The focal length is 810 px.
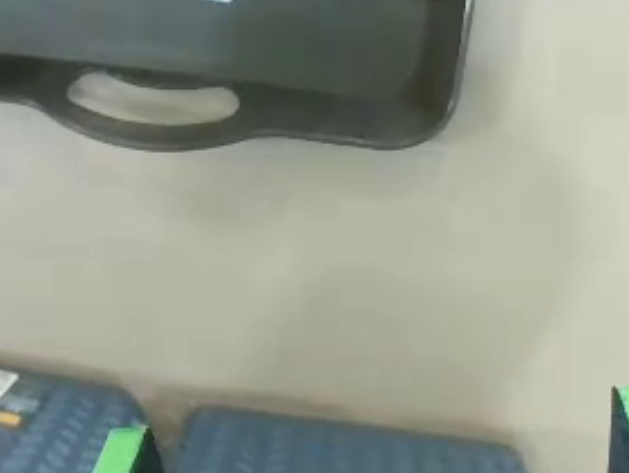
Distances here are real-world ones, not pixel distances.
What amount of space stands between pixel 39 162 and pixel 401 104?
19.3 cm

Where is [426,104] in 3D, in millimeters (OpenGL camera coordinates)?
(52, 61, -373)

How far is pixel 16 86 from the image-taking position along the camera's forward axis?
0.380m

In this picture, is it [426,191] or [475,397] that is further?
[475,397]

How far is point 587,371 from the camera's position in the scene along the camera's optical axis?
0.437 metres

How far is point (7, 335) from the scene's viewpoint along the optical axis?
45.2 centimetres

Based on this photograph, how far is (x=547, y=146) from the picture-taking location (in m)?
0.396

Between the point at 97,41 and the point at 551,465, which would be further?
the point at 551,465

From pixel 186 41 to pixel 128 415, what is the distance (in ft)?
0.681

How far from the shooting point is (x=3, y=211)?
16.77 inches

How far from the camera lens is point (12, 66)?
0.388 metres

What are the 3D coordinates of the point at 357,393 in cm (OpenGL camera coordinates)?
(2.4, -8.8, -45.0)

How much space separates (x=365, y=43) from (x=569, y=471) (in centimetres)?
27.8

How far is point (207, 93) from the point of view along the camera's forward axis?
0.394 meters

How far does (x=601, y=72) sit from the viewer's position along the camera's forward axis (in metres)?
0.381

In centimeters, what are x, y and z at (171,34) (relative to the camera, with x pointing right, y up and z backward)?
(-7.0, 9.8, -38.4)

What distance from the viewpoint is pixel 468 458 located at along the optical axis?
0.437 metres

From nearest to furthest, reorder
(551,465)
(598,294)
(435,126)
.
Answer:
(435,126) → (598,294) → (551,465)

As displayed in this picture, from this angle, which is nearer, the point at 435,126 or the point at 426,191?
the point at 435,126

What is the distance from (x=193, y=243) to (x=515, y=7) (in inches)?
8.02

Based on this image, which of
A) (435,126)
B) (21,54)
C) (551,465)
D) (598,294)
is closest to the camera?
(435,126)

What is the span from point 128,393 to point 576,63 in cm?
30.5

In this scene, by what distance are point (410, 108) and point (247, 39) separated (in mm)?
85
